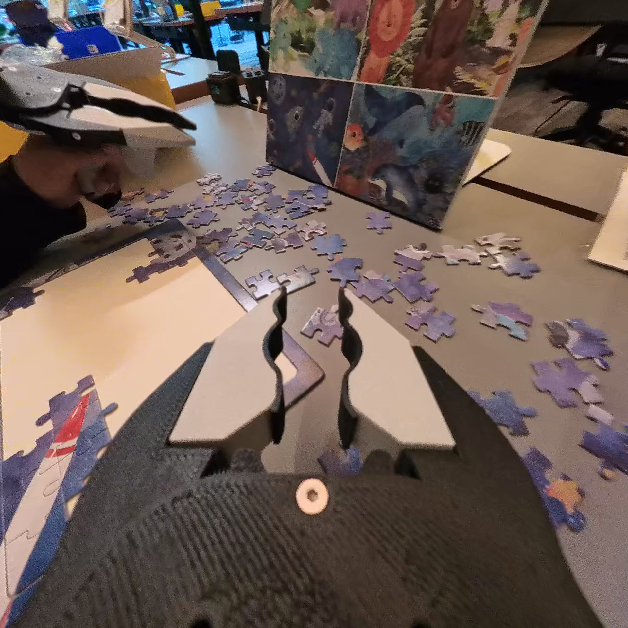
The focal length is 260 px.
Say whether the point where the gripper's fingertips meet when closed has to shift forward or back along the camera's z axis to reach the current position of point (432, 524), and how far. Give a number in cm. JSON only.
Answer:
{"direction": "back", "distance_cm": 10.6}

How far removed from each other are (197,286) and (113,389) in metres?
0.111

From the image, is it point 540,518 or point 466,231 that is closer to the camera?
point 540,518

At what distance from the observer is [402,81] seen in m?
0.257

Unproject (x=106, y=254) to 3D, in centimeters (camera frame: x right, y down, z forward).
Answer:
(-24.6, -7.0, 31.2)

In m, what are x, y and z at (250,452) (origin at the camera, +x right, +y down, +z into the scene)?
(-0.014, 0.031, 0.060)

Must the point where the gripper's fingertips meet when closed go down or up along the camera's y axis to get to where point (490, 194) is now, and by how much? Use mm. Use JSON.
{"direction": "up", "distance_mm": 130}

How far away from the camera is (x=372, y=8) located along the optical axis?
253 mm

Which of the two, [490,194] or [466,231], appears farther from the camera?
[490,194]

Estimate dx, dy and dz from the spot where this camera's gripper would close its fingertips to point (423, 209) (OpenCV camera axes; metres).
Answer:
(0.117, -0.098, 0.131)

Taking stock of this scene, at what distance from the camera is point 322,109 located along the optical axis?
32.4cm

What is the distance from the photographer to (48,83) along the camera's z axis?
0.793ft

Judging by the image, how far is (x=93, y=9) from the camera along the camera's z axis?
4.196m

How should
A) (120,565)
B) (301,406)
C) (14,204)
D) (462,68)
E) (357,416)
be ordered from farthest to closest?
1. (14,204)
2. (462,68)
3. (301,406)
4. (357,416)
5. (120,565)

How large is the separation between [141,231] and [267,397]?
1.173 ft

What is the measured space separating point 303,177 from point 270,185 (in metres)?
0.052

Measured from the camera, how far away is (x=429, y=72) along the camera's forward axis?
0.785 feet

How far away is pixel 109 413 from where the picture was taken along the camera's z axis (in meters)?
0.188

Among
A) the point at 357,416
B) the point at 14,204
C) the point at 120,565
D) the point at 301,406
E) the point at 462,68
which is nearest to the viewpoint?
the point at 120,565

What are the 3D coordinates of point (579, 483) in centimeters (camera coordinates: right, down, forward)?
(14.2, 9.1, 14.1)

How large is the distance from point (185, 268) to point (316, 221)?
15.6 cm

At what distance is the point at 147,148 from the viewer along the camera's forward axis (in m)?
0.264

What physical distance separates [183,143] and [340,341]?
264mm

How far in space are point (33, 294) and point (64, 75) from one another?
0.216 metres

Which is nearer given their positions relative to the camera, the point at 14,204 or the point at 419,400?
the point at 419,400

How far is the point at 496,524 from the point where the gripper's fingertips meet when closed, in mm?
121

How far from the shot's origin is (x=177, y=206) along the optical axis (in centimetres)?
36.5
